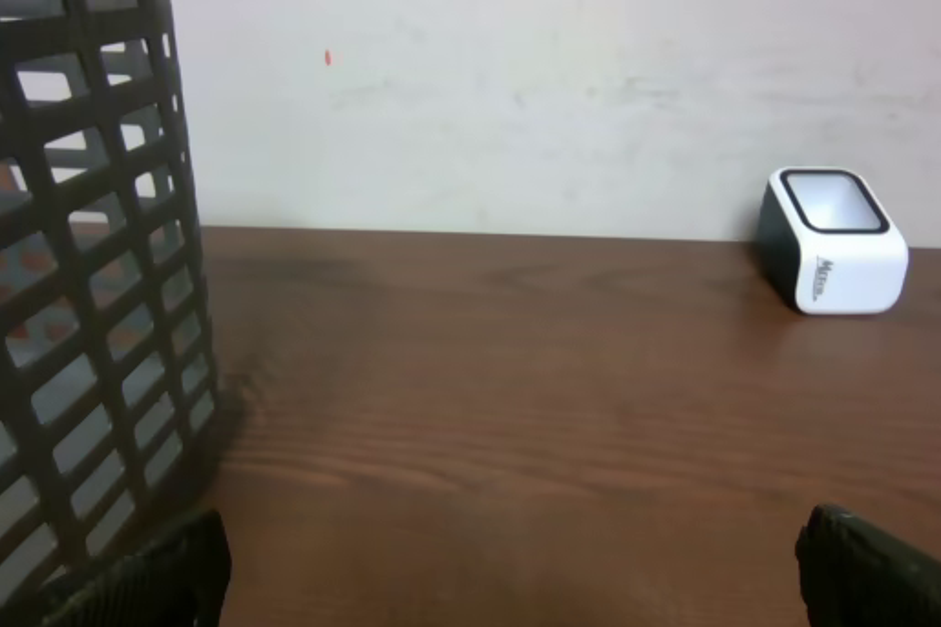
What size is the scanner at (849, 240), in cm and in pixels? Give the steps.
Actual size ≈ 12.6 cm
Edge pixels: (753, 240), (903, 240)
Apparent size = 903 - 753 = 150 px
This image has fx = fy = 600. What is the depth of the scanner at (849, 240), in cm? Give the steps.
Distance = focal length · actual size / apparent size = 600 · 12.6 / 150 = 50.4 cm
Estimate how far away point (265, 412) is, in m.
0.375
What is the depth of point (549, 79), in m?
0.539
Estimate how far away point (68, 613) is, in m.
0.063
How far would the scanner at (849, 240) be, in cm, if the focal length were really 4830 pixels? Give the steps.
Distance = focal length · actual size / apparent size = 4830 · 12.6 / 150 = 405.7 cm
